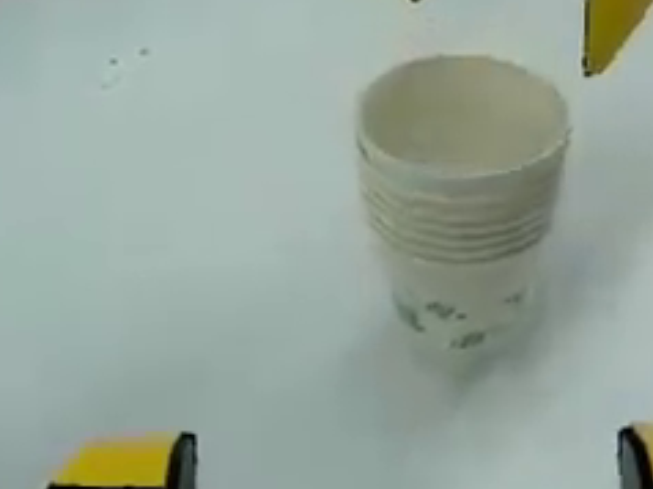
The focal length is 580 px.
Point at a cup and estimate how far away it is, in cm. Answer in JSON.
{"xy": [462, 133], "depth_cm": 23.2}
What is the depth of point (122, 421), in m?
0.233
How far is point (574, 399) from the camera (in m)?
0.235
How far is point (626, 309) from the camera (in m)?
0.271
